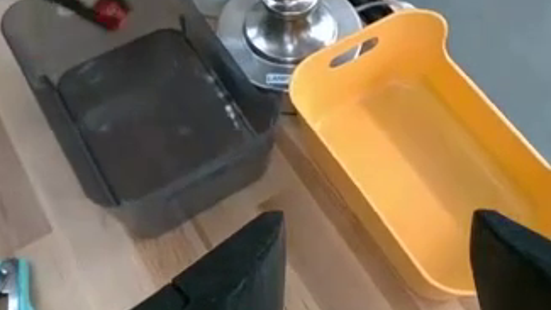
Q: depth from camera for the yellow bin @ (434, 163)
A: 44.2 centimeters
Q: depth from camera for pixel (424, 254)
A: 41.1 centimeters
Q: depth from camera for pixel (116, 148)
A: 46.1 centimeters
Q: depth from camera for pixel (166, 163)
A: 45.3 centimeters
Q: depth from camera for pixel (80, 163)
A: 38.7 centimeters
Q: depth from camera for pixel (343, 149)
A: 44.9 centimeters
